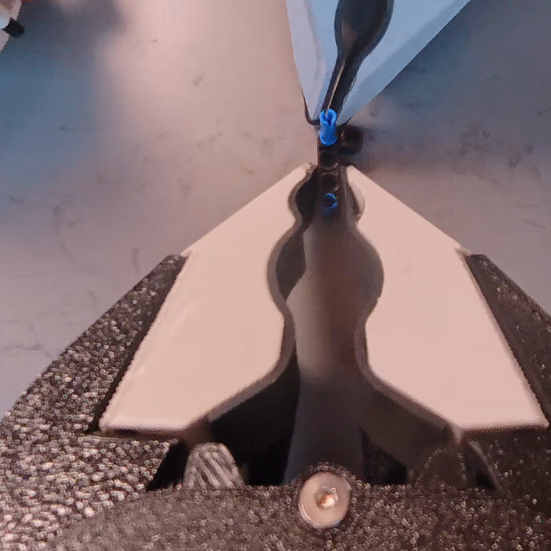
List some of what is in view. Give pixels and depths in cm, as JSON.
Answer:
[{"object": "small black L-shaped beam", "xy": [332, 156], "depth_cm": 14.5}]

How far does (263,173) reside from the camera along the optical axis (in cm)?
15.3

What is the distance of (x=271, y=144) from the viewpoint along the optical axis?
6.02 inches

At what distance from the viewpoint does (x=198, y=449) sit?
0.067 m

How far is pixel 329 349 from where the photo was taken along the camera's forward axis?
0.146 metres

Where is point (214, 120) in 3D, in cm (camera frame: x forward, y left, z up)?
(15.6, 2.0, 5.7)

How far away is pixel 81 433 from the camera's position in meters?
0.071

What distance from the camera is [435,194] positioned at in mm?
145

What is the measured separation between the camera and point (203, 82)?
157mm

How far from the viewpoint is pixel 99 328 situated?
88mm

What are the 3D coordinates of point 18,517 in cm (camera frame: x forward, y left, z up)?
(6.3, 3.0, -2.8)
